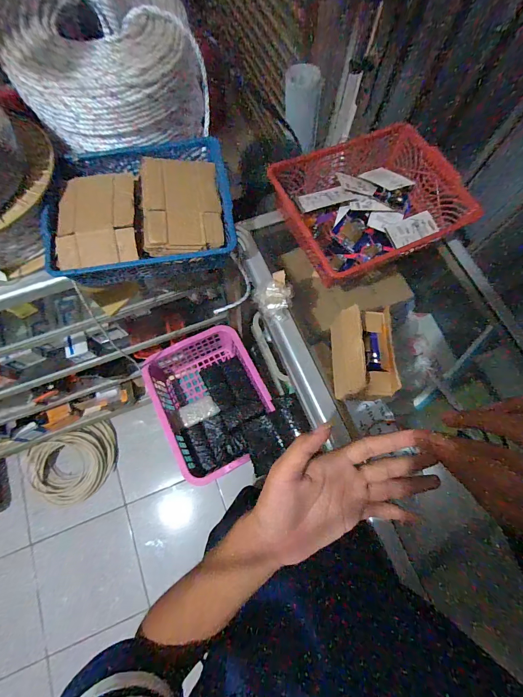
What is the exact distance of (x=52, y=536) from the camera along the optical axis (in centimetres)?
123.1

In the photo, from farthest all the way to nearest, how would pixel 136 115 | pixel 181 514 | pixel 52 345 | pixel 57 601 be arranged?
pixel 181 514 > pixel 57 601 > pixel 52 345 > pixel 136 115

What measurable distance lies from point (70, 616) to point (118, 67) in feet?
5.713

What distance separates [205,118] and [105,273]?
34.2cm

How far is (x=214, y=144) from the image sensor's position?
1.723 ft

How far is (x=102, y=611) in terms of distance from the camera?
1.225 m

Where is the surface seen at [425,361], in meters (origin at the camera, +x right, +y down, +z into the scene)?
(0.349, 0.028, 0.654)

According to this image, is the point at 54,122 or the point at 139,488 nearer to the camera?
the point at 54,122

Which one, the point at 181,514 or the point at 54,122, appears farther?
the point at 181,514

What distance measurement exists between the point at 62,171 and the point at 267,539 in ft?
1.982

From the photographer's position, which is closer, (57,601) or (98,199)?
(98,199)

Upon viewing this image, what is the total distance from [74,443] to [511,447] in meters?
1.474

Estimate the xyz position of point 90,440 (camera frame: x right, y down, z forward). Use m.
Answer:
(-0.743, 0.402, 1.336)

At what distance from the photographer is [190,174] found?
527 millimetres

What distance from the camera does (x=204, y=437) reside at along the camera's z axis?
92.4 centimetres

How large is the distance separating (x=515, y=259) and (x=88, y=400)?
1.328 meters

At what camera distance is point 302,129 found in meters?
0.801

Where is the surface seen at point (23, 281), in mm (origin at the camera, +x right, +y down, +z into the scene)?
(-412, -117, 532)

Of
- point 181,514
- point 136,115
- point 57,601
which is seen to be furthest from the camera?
point 181,514

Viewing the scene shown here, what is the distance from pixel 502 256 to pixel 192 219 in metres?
0.505

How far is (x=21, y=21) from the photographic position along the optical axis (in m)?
0.460

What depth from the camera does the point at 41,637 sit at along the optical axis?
1178 millimetres

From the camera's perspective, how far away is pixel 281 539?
0.266 m
